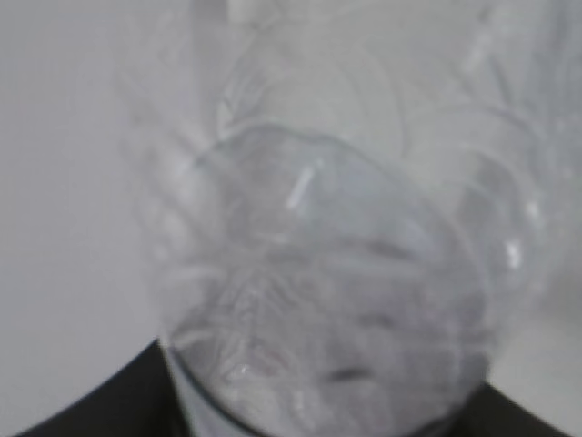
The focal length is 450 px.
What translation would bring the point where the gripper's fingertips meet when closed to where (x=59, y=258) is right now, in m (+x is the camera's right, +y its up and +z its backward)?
(-0.177, -0.009, -0.219)

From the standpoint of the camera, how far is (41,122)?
34.5cm

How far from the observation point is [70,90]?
35.1 cm

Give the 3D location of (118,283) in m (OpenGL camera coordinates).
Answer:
(-0.134, -0.062, -0.349)

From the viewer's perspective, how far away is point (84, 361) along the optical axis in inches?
13.29

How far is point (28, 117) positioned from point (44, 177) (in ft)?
0.155

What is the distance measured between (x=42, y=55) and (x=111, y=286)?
7.38 inches

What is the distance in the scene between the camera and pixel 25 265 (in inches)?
13.03

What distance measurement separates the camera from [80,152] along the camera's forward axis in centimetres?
34.8

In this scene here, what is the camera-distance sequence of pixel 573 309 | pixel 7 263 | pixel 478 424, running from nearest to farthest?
pixel 478 424
pixel 573 309
pixel 7 263

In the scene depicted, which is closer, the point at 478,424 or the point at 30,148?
the point at 478,424

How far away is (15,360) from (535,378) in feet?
1.118

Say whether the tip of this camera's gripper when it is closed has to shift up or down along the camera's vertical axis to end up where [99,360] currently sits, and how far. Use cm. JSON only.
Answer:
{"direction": "down", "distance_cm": 8.7}

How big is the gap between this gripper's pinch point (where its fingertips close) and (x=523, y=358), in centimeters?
19.9

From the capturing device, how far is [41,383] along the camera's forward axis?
1.068 feet

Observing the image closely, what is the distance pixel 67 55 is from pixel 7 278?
0.175 metres

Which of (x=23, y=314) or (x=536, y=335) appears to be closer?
(x=536, y=335)

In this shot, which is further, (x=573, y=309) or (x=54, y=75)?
(x=54, y=75)

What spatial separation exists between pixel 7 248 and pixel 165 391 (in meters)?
0.312

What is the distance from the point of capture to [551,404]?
0.251 metres

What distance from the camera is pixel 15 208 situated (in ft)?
1.091

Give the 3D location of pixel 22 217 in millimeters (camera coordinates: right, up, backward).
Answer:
(-199, -10, -334)

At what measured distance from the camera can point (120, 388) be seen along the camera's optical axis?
77mm

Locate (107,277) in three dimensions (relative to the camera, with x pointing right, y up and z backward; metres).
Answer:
(-0.142, -0.057, -0.347)

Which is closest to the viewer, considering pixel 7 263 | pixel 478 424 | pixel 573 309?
pixel 478 424

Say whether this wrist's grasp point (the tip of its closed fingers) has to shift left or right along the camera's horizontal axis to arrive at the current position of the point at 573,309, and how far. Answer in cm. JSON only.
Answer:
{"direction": "right", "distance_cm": 13.9}

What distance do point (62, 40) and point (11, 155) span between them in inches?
3.88
